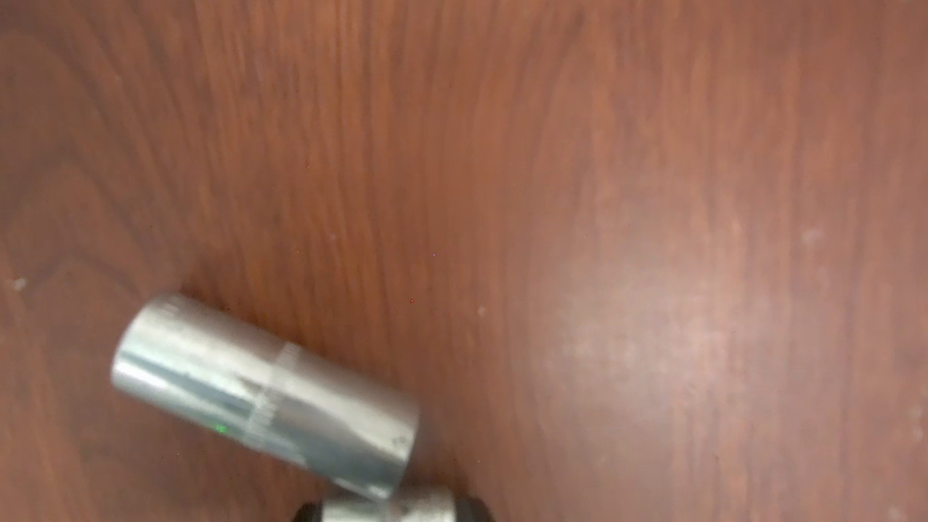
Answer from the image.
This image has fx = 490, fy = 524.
> Would the longer socket get closer to the centre if the camera's view shifted right?
no
> Would a gripper nudging the longer socket straight to the image's closest side edge push it right or left?
left
